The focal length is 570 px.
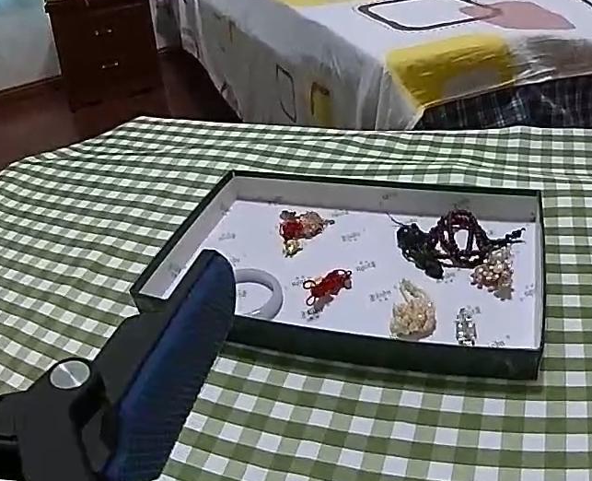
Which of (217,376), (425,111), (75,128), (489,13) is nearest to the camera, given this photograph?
(217,376)

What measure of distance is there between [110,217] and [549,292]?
1.558 feet

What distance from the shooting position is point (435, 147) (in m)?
0.70

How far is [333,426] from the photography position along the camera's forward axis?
383 millimetres

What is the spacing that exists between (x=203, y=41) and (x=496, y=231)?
1568mm

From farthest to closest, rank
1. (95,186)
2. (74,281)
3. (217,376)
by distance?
(95,186)
(74,281)
(217,376)

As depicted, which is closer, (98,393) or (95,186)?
(98,393)

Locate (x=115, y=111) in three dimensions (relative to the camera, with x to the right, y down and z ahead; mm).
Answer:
(-777, -499, 2279)

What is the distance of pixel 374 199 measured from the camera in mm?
575

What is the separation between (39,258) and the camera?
59.0cm

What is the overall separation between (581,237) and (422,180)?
18.4cm

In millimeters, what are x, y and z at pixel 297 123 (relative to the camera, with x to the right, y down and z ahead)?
(2, -239, 1151)

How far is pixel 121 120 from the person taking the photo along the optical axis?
220.1 cm

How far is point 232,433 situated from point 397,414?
0.380ft

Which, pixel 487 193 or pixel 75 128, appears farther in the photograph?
pixel 75 128

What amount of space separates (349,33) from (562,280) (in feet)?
1.92

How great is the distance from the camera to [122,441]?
0.08 meters

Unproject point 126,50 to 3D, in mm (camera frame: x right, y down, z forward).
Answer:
(-755, -767, 2275)

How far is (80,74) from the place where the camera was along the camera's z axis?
2265mm

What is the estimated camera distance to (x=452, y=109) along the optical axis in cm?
82.4

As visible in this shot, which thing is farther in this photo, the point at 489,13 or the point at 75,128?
the point at 75,128

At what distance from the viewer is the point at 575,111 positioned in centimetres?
92.3

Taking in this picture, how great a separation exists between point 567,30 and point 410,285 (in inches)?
26.66
